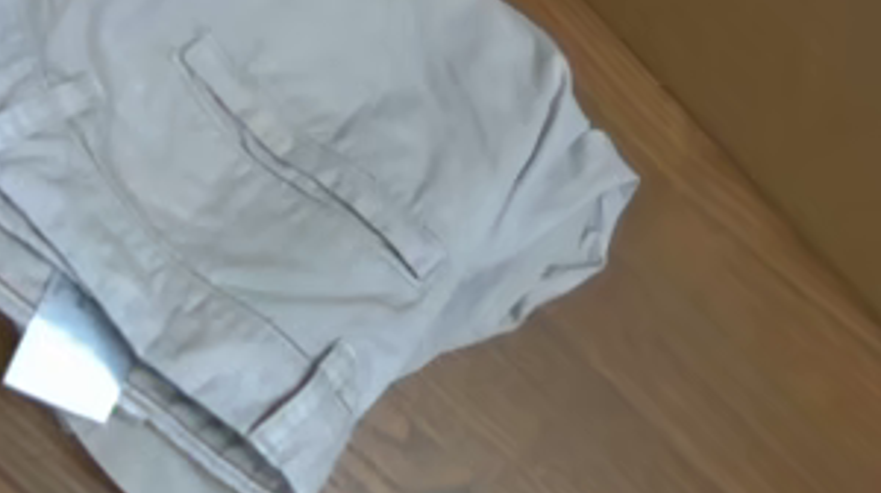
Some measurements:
* **camera-to-small white label distance:** 322 millimeters
* **the small white label width:** 36 millimeters
